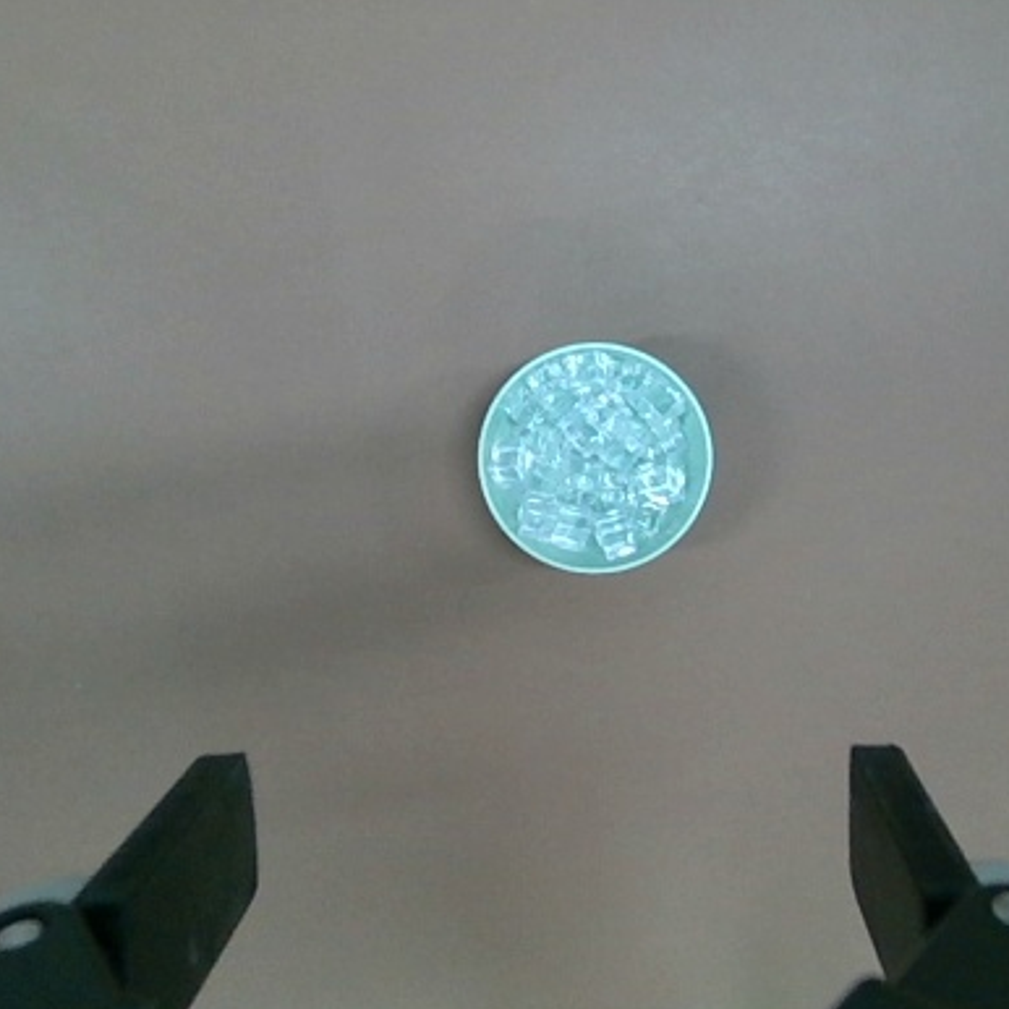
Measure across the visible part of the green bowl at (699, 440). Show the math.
Real size ≈ 13.5 cm
Edges: (512, 375), (677, 540)
Size in the image = sqrt((677 - 512)^2 + (540 - 375)^2) = 233 px
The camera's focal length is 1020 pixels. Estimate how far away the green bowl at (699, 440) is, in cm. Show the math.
Depth = focal length * real size / size in the image = 1020 * 13.5 / 233 = 59.1 cm
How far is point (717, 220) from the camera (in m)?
0.619
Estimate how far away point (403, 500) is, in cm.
63.6
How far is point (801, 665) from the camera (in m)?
0.654
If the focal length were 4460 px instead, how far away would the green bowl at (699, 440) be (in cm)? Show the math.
Depth = focal length * real size / size in the image = 4460 * 13.5 / 233 = 258.4 cm
